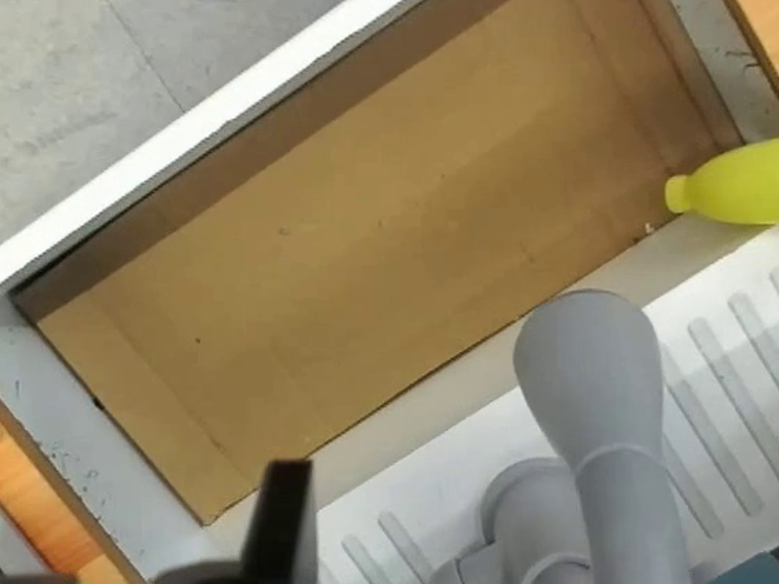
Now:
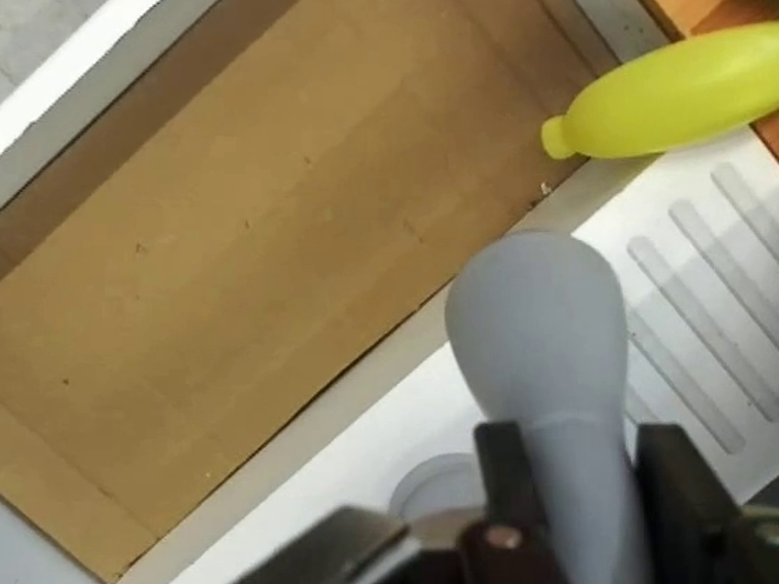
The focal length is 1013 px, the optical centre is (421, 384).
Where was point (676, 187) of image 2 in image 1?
out of view
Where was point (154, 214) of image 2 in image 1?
[300, 203]
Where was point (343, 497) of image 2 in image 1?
[439, 480]
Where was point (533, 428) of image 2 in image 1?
moved
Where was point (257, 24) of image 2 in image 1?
[420, 48]
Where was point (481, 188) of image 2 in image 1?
[592, 220]
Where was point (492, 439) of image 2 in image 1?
moved
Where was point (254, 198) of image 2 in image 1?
[391, 201]
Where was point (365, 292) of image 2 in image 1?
[474, 297]
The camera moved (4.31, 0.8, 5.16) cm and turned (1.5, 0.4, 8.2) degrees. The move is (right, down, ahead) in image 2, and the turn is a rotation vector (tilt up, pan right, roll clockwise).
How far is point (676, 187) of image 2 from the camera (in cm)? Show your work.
Match in image 1: out of view, so can't triangulate
Estimated depth: about 35.2 cm
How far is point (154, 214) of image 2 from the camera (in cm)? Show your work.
Match in image 1: (300, 203)
Lens distortion: small
With the camera's turn undone = (300, 203) rotated by (-1.5, -0.4, -8.2) degrees = (271, 250)
Shift in x = 271 - 154 = 117 px
Pixels from centre = 271 - 421 = -150 px
Depth = (focal length * move right - pixels from centre * move ahead) / shift = (1013 * 4.31 - (-150) * 5.16) / 117 = (4366.03 - (-774)) / 117 = 5140.03 / 117 = 43.9 cm
